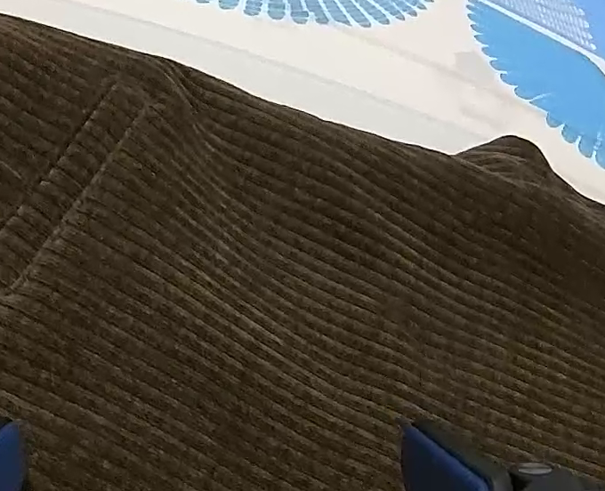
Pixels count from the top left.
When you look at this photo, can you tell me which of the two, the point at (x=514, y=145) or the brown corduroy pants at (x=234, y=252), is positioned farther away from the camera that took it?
point at (x=514, y=145)

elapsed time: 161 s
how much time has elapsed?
161 seconds have elapsed.

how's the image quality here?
fairly clear, a bit soft and grainy

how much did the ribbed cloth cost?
i can't tell its price from a photo.

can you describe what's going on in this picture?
a piece of dark brown ribbed fabric, like corduroy, is spread out and fills most of the view, with some folds and a stitched seam on the left. behind it is a white surface with a blue scalloped pattern. two dark gripper tips with blue pads poke in at the bottom edge.

